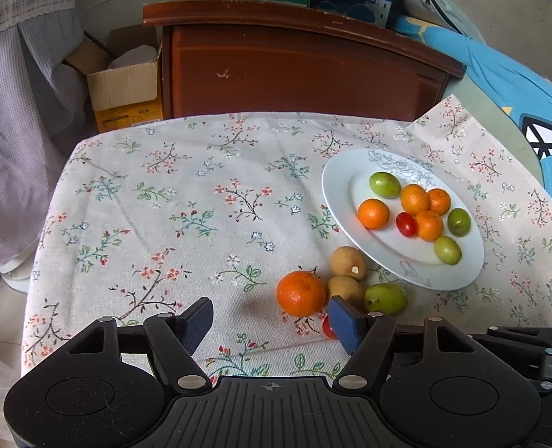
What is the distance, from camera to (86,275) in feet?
0.559

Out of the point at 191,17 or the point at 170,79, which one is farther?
the point at 170,79

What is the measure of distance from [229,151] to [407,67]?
0.985ft

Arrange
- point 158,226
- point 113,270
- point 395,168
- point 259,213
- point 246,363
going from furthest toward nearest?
point 395,168
point 259,213
point 158,226
point 113,270
point 246,363

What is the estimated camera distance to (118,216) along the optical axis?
0.215 metres

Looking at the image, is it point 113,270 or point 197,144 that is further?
point 197,144

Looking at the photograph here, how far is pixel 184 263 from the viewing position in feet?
0.644

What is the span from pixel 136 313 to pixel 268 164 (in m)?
0.198

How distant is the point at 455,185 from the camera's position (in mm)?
336

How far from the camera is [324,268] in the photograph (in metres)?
0.211

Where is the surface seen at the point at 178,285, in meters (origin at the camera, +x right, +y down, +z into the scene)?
(-0.069, 0.043, 0.183)

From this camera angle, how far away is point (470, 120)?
1.146ft

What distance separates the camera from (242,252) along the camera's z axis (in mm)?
212

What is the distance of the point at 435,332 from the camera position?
7.8 centimetres

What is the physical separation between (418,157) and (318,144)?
0.557 ft

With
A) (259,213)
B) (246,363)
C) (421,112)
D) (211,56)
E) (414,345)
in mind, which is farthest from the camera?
(421,112)

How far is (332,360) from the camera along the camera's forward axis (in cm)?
16.2

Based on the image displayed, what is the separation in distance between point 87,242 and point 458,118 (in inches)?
20.42

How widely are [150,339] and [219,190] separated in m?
0.192

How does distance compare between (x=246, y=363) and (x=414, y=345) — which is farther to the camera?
(x=246, y=363)

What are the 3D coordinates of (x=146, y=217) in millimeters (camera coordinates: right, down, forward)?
(-113, -6, 220)

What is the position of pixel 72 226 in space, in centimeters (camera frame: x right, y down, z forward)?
(-18.1, 0.0, 19.7)

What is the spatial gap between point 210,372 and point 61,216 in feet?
0.646
